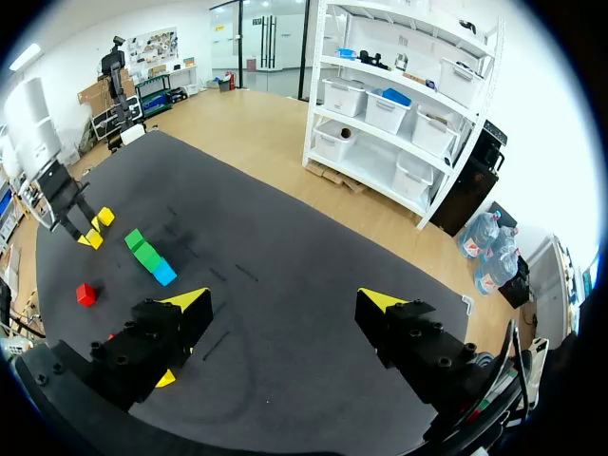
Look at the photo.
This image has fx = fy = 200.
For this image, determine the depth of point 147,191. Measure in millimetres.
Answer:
around 404 millimetres
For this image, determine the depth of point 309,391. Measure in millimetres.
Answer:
around 190 millimetres
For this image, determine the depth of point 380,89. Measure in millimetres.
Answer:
around 1180 millimetres
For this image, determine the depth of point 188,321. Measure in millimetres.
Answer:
around 74 millimetres
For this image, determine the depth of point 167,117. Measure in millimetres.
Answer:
around 2395 millimetres
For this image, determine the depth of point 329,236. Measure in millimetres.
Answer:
around 356 millimetres
